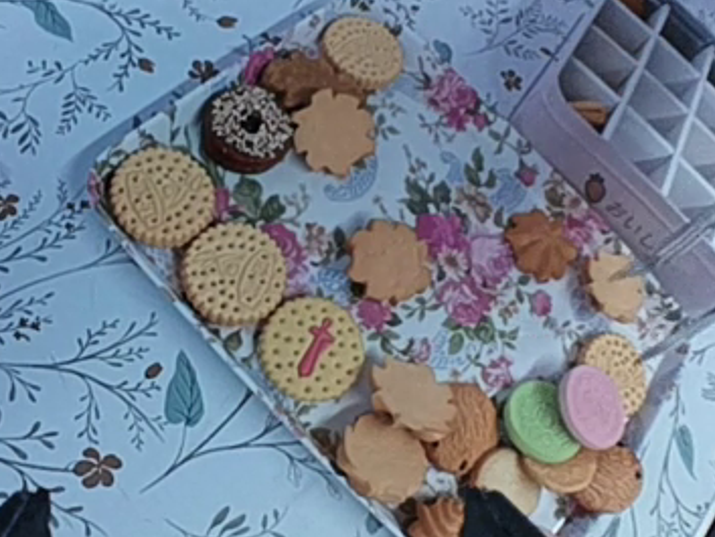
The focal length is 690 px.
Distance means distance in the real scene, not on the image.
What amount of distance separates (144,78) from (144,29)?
0.03 m

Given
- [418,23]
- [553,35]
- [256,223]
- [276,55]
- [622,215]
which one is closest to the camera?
[256,223]

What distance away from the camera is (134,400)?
0.28 meters

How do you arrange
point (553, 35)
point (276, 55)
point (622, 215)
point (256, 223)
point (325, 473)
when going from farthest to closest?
point (553, 35)
point (622, 215)
point (276, 55)
point (256, 223)
point (325, 473)

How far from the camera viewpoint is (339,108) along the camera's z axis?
340 mm

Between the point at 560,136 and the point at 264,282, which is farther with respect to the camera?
the point at 560,136

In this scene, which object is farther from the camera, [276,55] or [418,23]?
[418,23]

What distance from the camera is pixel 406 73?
392 mm

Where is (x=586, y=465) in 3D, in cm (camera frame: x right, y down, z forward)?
(11.5, 9.9, 32.5)

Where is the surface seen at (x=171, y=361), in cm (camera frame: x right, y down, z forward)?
(-8.0, 4.2, 29.3)

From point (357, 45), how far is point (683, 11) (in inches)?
10.20

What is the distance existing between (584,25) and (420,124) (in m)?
0.13

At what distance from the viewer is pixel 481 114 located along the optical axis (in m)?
0.39

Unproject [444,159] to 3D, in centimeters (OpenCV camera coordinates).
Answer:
(4.9, -6.0, 37.8)

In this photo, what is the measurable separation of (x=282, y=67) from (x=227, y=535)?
0.23 metres

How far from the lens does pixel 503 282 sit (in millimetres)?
362

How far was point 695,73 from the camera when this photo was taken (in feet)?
1.38

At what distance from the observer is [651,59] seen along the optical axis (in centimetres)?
42.3

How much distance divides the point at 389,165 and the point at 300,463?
16.1 centimetres

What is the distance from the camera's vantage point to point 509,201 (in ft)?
1.26

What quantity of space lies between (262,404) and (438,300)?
0.338ft

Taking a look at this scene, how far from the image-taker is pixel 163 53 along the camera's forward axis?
0.34 meters

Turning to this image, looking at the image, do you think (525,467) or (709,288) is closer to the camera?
(525,467)
